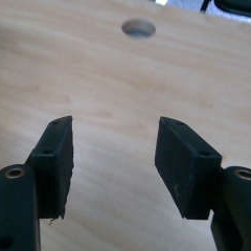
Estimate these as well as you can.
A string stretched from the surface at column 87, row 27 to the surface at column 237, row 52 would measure 21.0 centimetres.
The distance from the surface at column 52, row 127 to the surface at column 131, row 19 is 31.1 centimetres.
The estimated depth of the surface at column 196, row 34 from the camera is 34.3 centimetres.
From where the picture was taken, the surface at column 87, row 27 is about 33.2 centimetres away.
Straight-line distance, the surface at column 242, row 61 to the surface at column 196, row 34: 7.4 centimetres.
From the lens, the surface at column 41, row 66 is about 27.7 centimetres away.
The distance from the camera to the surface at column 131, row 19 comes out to 35.3 centimetres.
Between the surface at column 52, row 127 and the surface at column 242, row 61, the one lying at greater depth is the surface at column 242, row 61.
